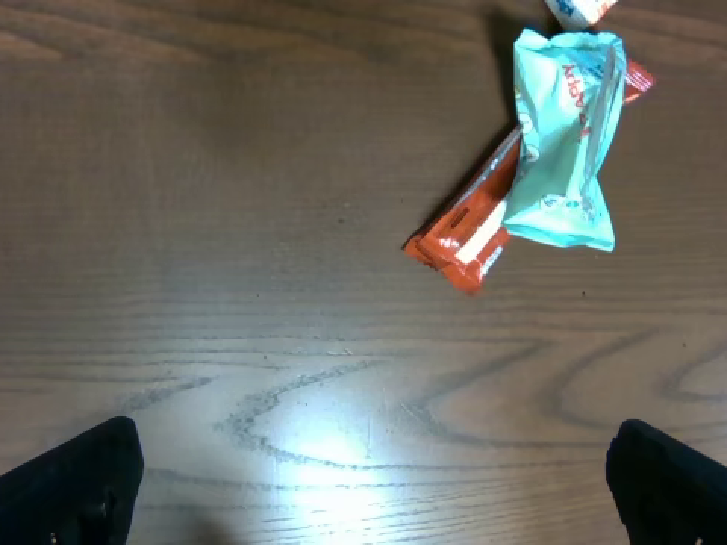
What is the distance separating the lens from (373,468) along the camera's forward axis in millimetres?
320

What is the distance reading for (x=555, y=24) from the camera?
303mm

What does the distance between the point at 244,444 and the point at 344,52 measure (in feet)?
0.79

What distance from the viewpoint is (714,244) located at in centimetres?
34.6

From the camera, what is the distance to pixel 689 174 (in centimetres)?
33.5

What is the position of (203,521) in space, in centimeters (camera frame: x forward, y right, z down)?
(30.4, -9.9, 15.4)

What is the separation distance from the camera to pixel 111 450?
0.09 metres

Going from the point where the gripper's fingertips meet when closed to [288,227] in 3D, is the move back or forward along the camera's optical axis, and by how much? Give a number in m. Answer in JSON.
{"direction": "forward", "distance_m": 0.196}

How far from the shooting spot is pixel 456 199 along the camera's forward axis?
29.5 centimetres

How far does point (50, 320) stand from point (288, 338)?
0.13 m

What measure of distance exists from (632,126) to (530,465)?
241 millimetres

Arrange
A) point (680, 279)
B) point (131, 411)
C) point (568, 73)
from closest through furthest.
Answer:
point (568, 73) → point (131, 411) → point (680, 279)

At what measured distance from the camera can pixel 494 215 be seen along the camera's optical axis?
292 mm

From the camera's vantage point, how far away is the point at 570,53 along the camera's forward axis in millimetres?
270

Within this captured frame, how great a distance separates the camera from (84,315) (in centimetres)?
27.7

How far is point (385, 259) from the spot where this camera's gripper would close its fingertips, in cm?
21.3

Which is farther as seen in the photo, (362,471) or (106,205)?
(362,471)

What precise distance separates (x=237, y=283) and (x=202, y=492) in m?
0.13

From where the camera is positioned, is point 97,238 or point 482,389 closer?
point 97,238

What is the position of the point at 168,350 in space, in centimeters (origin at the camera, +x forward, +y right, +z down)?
(28.8, -11.3, 4.5)

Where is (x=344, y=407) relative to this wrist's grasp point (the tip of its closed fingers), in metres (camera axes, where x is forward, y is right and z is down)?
(0.216, -0.013, 0.052)

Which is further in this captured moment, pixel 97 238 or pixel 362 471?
pixel 362 471

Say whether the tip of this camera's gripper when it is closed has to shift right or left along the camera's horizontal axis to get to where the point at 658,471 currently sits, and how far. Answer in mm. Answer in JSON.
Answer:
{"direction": "right", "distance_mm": 48}

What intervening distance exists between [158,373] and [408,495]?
0.18 metres

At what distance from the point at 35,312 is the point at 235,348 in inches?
4.32

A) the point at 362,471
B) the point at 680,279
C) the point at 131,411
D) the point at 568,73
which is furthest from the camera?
the point at 680,279

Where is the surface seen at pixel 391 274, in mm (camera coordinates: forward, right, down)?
(306, 17, 1)
